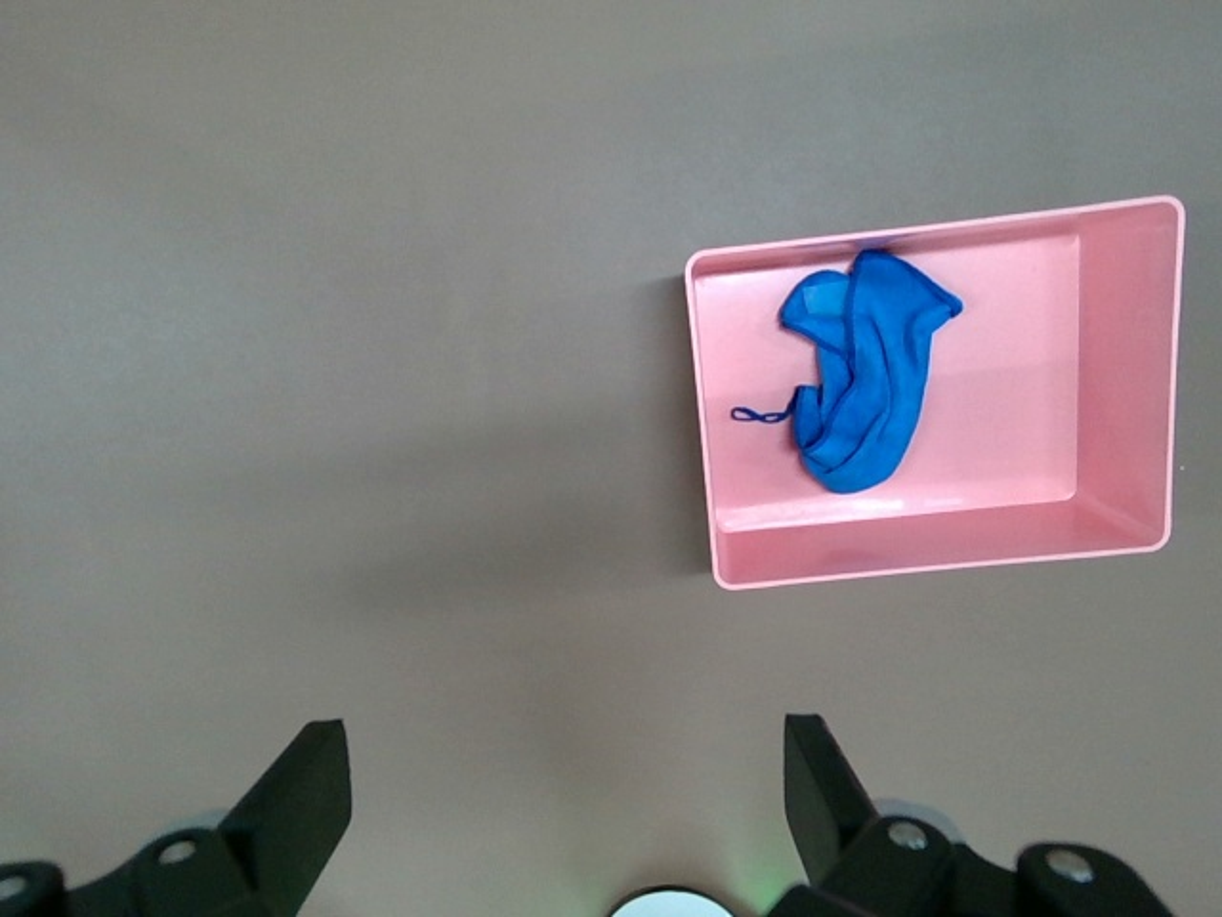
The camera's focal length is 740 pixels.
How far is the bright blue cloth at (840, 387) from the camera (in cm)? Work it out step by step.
Real size ≈ 17.6 cm
Endpoints: (808, 471), (892, 257)
Size in the image = √((892 − 808)² + (471 − 257)²) = 230 px
Depth = focal length × real size ÷ size in the image = 740 × 17.6 ÷ 230 = 56.6 cm
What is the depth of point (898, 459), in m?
0.584
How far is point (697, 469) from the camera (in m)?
0.621
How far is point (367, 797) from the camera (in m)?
0.714
